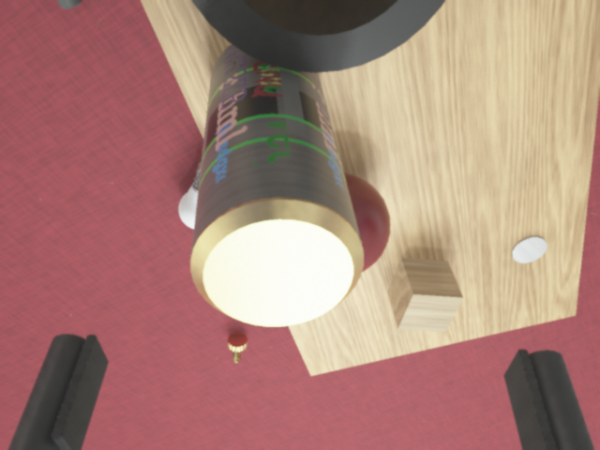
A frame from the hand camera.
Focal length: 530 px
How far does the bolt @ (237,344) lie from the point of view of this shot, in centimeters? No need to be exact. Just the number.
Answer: 38
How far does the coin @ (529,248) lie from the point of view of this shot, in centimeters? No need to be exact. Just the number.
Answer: 35
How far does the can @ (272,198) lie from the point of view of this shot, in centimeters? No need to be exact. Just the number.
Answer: 15
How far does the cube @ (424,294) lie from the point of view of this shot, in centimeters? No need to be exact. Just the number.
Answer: 32
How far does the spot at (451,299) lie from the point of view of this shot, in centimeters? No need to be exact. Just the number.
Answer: 33
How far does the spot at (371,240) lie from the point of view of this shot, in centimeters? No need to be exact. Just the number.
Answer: 27
